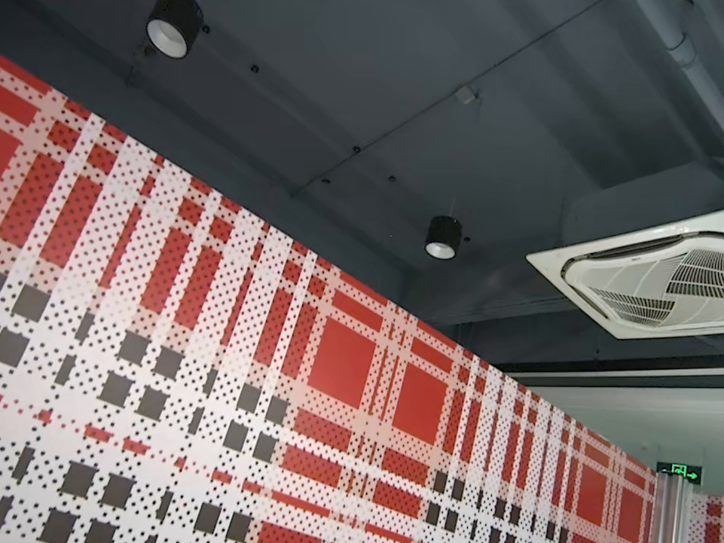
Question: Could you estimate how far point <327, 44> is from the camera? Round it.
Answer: About 297 cm.

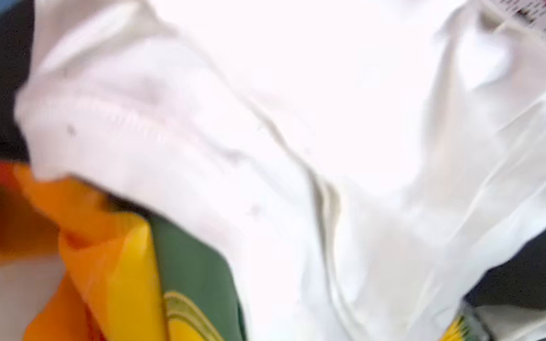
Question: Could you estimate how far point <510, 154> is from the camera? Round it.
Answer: About 23 cm.

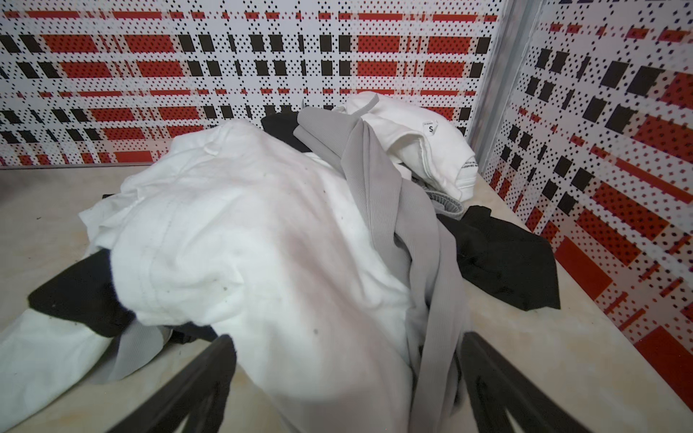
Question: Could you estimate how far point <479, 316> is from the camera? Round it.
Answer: About 22 cm.

